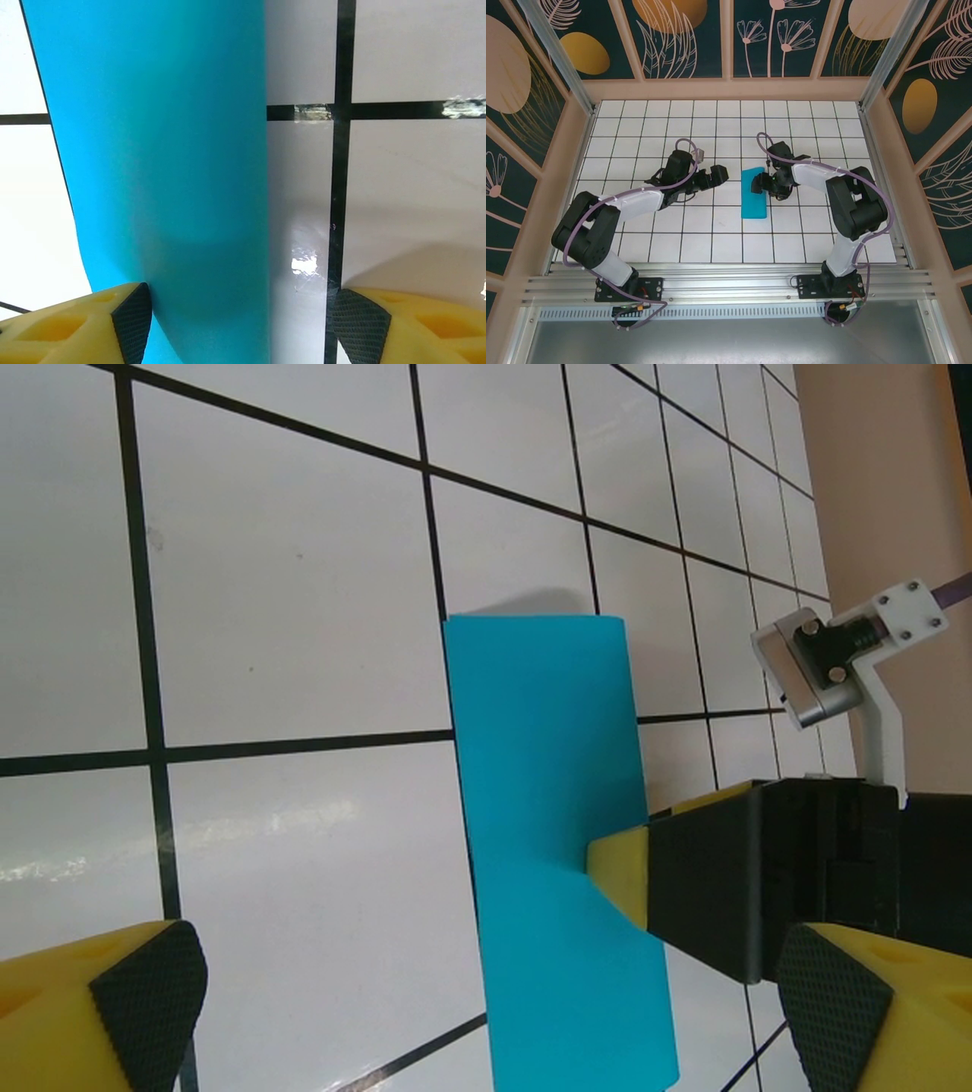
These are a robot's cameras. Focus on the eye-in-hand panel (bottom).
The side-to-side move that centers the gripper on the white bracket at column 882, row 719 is 13.5 cm to the right.
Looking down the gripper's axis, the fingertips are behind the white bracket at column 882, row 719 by 11.6 cm.
